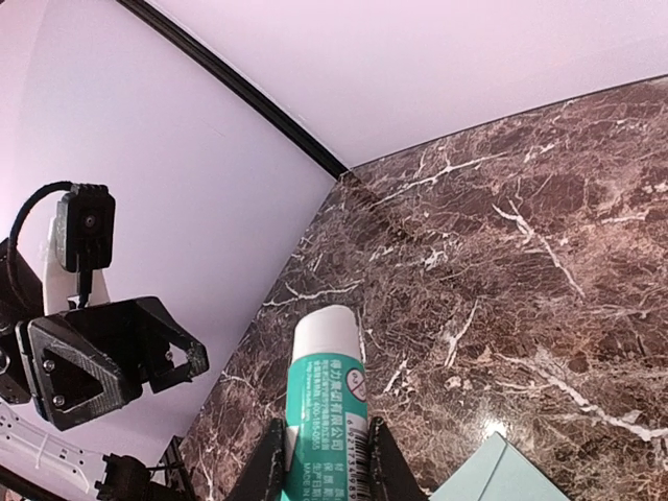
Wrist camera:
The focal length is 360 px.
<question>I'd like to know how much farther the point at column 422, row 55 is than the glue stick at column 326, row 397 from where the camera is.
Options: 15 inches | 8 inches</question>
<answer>15 inches</answer>
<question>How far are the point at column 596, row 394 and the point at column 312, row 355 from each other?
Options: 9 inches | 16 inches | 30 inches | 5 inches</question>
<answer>9 inches</answer>
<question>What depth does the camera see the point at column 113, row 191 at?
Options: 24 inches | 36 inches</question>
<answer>24 inches</answer>
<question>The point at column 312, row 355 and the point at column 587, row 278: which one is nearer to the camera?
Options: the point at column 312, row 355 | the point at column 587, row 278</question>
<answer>the point at column 312, row 355</answer>
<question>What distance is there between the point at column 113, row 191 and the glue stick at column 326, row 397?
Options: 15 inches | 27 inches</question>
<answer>27 inches</answer>
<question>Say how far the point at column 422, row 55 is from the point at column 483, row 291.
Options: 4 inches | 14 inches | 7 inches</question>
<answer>14 inches</answer>
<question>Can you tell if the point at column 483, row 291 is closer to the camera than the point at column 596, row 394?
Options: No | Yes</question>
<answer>No</answer>
